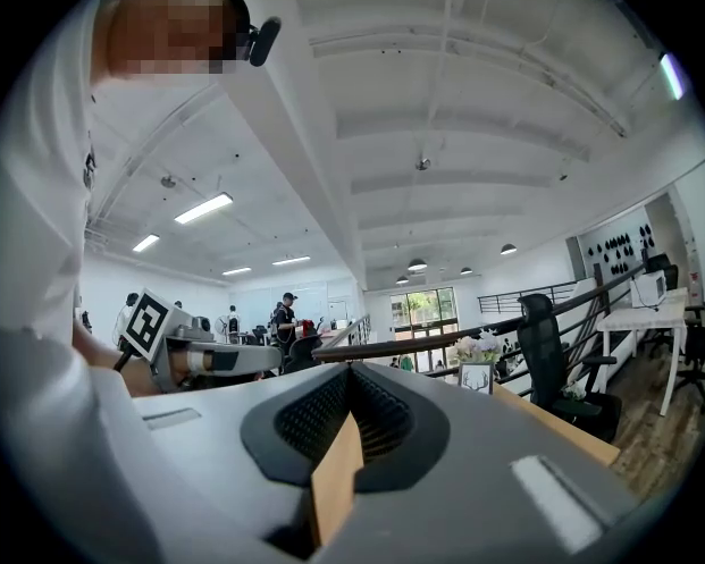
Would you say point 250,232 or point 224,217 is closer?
point 224,217

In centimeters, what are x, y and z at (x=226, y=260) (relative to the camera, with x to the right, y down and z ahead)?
(-478.7, -80.9, 561.6)

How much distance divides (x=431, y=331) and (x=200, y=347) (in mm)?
7868

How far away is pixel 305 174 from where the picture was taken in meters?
1.05

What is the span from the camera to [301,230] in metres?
4.92

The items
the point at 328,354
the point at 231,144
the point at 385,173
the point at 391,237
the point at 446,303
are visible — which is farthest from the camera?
the point at 446,303

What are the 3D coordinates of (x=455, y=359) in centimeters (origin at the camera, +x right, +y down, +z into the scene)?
(48.1, 36.2, 68.7)

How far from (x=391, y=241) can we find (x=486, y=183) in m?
3.35

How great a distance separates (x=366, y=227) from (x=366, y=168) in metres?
2.01

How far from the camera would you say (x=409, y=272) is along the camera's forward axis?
714.9cm

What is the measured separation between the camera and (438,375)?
924mm

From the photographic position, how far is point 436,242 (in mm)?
5872

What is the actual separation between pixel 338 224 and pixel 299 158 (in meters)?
0.98

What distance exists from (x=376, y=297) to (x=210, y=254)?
660.6 centimetres

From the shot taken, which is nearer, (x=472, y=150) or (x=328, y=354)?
(x=328, y=354)

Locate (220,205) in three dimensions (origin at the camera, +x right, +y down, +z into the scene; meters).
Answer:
(-1.904, -1.094, 1.986)

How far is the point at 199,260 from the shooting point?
4.78 meters

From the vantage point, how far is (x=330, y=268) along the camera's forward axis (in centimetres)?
594.8

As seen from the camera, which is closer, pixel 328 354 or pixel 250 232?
pixel 328 354

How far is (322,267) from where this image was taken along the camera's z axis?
5956mm

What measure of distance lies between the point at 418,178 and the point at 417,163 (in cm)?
159.2

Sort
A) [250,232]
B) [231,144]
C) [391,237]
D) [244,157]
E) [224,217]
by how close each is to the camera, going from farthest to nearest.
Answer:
[391,237] → [250,232] → [224,217] → [244,157] → [231,144]

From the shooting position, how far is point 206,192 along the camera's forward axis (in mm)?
2553
